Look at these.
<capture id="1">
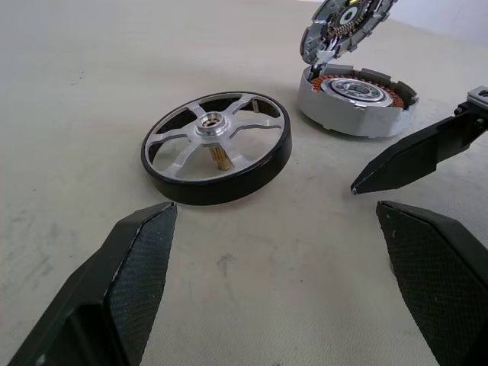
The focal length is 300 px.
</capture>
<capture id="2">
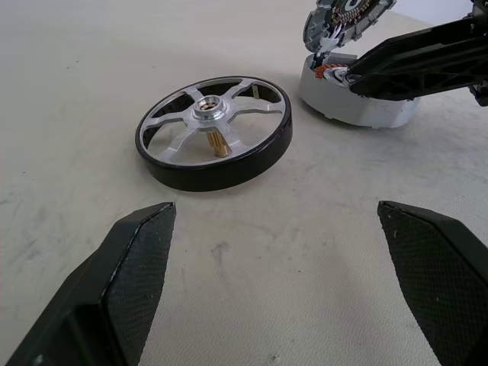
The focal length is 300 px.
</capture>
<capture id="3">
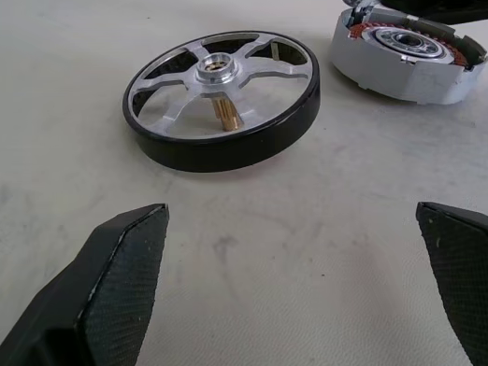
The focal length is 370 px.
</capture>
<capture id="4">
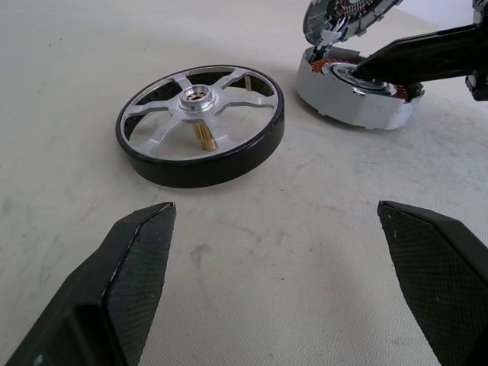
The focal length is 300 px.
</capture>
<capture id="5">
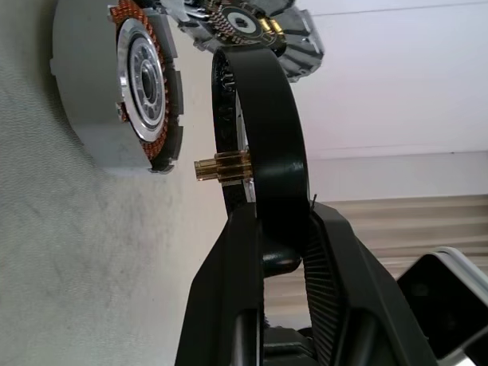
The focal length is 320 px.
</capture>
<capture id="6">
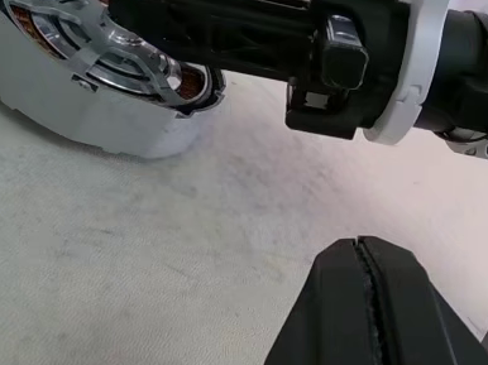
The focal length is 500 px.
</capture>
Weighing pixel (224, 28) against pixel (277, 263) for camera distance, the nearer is pixel (224, 28).
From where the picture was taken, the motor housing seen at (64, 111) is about 0.206 meters away.
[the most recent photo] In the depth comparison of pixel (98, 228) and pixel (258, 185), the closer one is pixel (98, 228).
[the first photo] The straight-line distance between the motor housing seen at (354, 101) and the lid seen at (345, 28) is 0.057 meters.
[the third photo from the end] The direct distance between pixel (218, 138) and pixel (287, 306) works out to 0.085 meters.
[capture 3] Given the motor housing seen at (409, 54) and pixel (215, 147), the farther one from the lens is the motor housing seen at (409, 54).
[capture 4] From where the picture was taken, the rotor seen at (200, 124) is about 0.156 meters away.
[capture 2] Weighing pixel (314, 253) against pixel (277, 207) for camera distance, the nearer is pixel (314, 253).
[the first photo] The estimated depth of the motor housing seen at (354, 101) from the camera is 0.216 meters.
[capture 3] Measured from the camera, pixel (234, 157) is 0.146 meters away.
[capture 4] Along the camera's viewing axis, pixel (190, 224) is 0.144 meters out.
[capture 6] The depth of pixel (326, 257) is 0.083 meters.
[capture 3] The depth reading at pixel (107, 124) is 0.192 meters.
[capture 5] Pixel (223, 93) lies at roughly 0.147 meters from the camera.
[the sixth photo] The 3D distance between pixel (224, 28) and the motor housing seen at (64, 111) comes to 0.073 meters.
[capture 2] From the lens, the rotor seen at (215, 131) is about 0.161 meters away.
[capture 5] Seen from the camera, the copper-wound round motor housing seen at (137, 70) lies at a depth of 0.148 meters.
